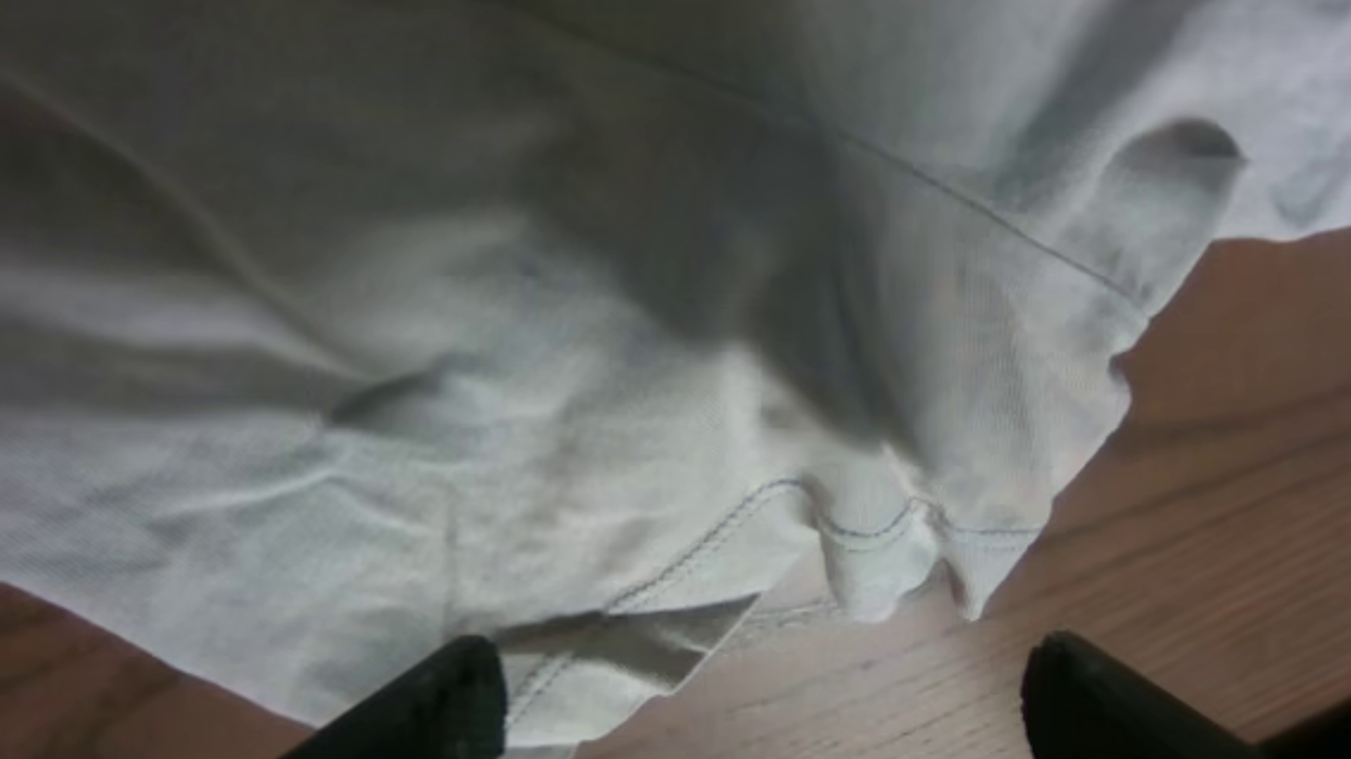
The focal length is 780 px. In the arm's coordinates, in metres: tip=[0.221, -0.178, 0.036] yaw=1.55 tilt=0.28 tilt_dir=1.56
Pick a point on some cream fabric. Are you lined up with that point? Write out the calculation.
Cream fabric: pixel (567, 289)
Going straight down, the gripper lands at: (685, 475)
Gap right in the picture ≈ -0.017 m
Gap up in the picture ≈ 0.037 m
Picture right, in the arm's axes = (cos(yaw), sin(yaw)) = (cos(1.55), sin(1.55)) = (0.021, 1.000)
Picture up, in the arm's axes = (-sin(yaw), cos(yaw)) = (-1.000, 0.021)
Move = gap right * picture right + gap up * picture up = -0.017 * (0.021, 1.000) + 0.037 * (-1.000, 0.021) = (-0.037, -0.016) m
Target = tip + move = (0.221, -0.178) + (-0.037, -0.016) = (0.184, -0.194) m
Length of the move = sqrt((-0.037)^2 + (-0.016)^2) = 0.040 m
Lined up (within 0.02 m)? 0.040 >= 0.02, so no
